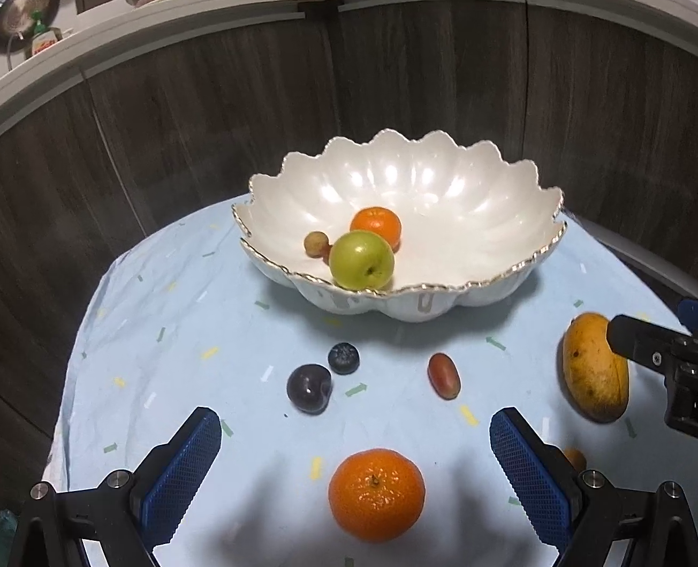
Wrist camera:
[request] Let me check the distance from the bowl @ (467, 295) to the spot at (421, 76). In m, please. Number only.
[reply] 0.447
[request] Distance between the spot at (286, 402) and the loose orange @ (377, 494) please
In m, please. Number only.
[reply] 0.096
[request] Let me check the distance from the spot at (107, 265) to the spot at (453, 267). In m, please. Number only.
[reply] 0.483
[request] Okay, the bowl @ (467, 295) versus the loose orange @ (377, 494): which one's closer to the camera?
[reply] loose orange
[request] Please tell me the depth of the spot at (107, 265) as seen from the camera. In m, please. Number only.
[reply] 0.411
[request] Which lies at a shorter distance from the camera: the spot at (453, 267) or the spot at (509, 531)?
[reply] spot at (509, 531)
